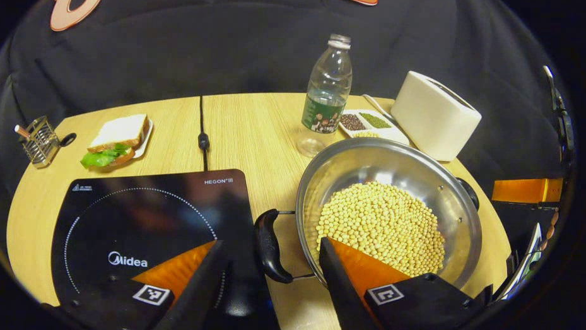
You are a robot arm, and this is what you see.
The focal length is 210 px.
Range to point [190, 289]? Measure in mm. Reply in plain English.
The range from the camera to point [190, 289] is 74 mm.
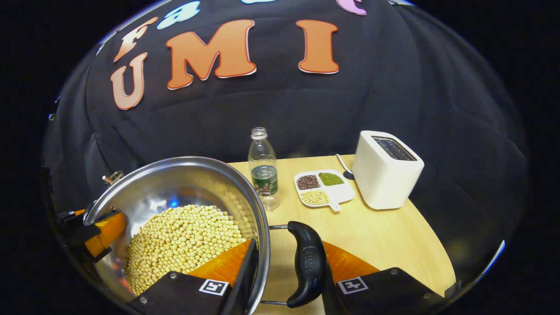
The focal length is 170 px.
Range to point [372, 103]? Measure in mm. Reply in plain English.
The range from the camera to point [372, 103] is 571 mm.
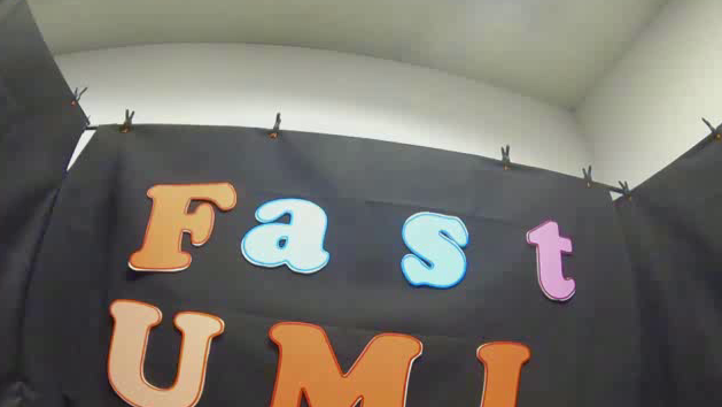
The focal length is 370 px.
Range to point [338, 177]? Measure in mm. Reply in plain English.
The range from the camera to point [338, 177] is 1057 mm.
